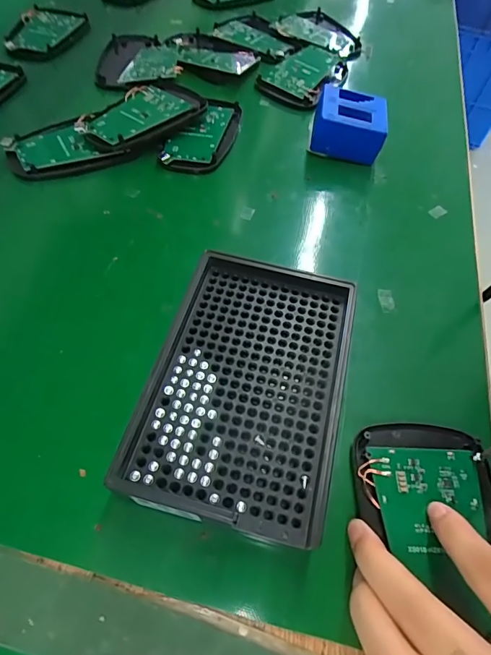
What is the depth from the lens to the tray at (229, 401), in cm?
21.0
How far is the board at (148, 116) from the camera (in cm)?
33.0
